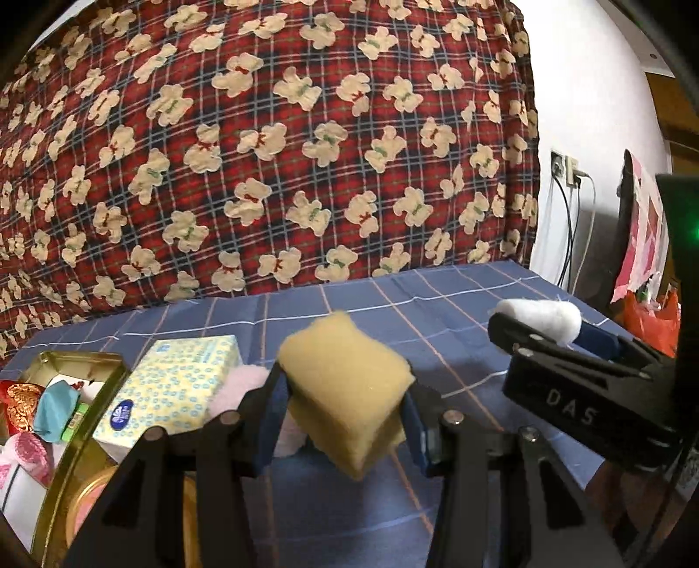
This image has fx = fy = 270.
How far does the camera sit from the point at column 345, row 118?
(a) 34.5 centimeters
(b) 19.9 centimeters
a

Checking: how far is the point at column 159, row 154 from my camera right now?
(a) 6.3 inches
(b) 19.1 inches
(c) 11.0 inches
c

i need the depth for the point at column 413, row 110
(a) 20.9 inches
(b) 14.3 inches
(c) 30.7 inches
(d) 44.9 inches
b

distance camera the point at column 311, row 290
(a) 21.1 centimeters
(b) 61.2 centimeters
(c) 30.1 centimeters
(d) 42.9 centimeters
d

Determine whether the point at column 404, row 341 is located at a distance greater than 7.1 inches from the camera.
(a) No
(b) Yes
b

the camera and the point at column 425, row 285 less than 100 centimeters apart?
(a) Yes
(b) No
a

